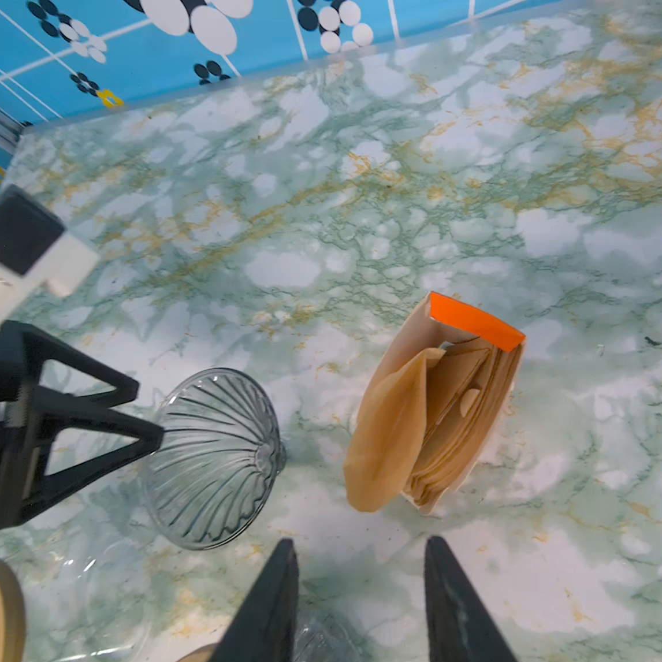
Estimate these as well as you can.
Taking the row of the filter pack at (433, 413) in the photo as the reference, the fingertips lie below it.
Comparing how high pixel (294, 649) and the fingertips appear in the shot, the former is lower.
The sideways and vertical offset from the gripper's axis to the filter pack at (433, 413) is 4 centimetres right and 5 centimetres down.
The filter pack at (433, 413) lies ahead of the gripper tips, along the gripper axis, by 11 centimetres.
